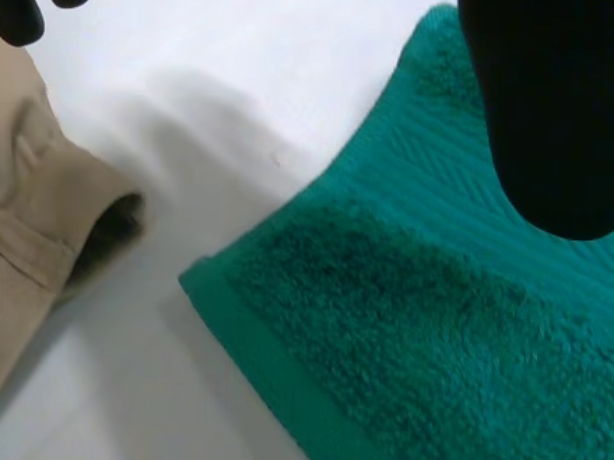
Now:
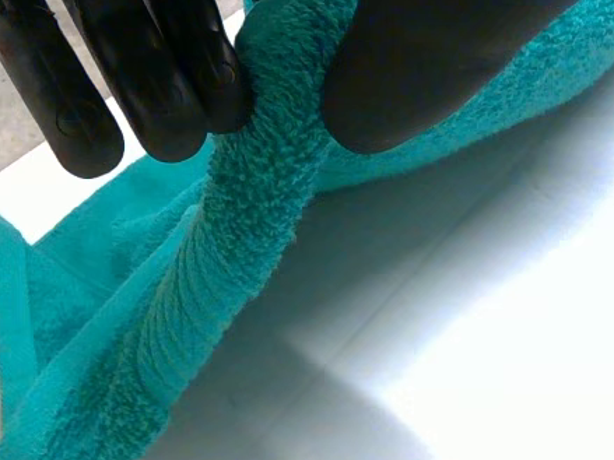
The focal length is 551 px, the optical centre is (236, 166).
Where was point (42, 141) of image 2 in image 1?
out of view
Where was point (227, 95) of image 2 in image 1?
moved
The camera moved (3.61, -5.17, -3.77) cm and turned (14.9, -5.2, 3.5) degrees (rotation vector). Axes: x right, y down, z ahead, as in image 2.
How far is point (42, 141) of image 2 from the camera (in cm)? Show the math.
Match in image 1: out of view, so can't triangulate
Depth by eye ≈ 70.3 cm
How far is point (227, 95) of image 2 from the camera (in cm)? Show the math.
Match in image 1: it moved, so can't triangulate
Depth by eye ≈ 11.3 cm
